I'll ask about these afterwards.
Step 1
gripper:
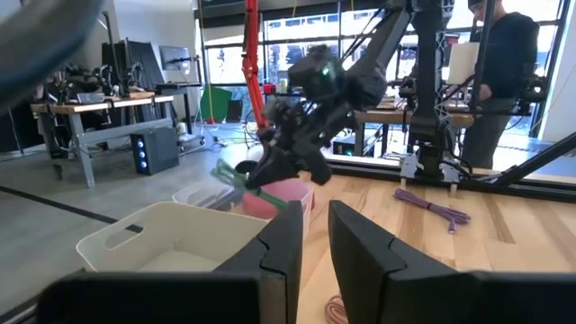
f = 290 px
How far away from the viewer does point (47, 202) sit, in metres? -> 2.690 m.
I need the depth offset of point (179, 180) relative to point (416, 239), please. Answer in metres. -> 2.678 m.
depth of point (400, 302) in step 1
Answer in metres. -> 0.052 m.
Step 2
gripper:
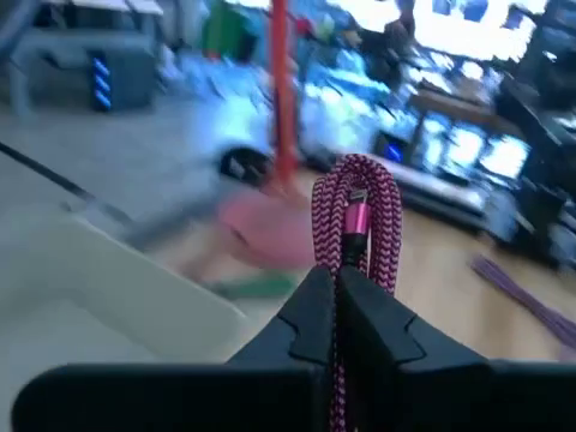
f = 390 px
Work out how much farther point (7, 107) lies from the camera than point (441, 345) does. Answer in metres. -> 2.884 m.
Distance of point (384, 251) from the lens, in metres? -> 0.115 m.
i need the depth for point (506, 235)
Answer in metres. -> 0.540 m.
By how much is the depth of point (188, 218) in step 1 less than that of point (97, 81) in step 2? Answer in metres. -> 2.662 m.
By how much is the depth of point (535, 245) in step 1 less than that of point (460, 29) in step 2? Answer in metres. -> 2.722 m.
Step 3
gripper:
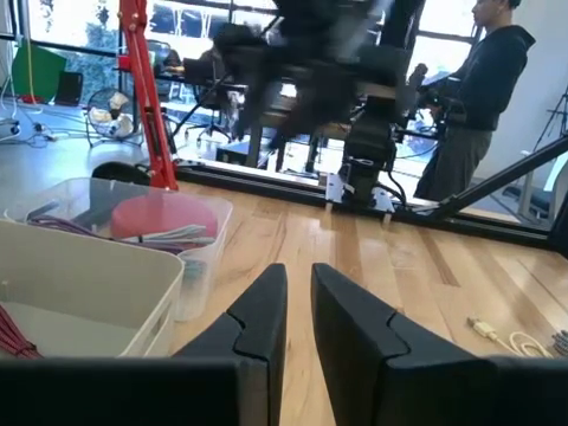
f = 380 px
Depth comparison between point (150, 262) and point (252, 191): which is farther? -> Point (252, 191).
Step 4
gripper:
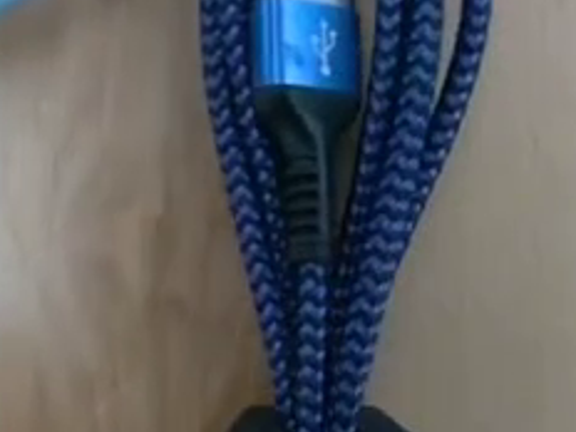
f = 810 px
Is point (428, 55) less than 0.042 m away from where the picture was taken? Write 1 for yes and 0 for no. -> 0
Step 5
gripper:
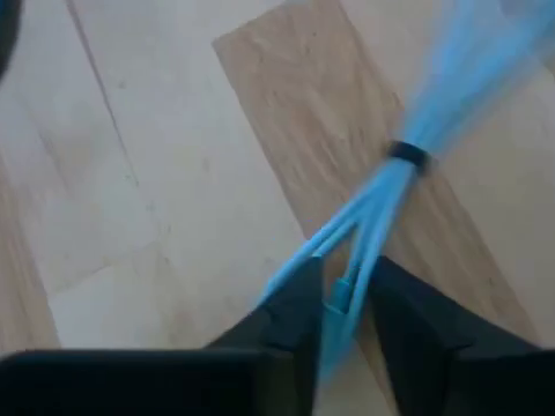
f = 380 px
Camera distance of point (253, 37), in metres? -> 0.132 m.
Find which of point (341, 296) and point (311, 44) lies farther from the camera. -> Point (311, 44).
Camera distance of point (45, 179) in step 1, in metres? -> 3.275 m.
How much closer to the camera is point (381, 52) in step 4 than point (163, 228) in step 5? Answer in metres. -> 0.027 m.
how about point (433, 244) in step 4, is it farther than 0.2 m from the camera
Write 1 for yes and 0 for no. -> 0
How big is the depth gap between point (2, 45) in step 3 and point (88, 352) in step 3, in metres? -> 3.162 m.
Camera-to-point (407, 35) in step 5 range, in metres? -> 0.119 m.
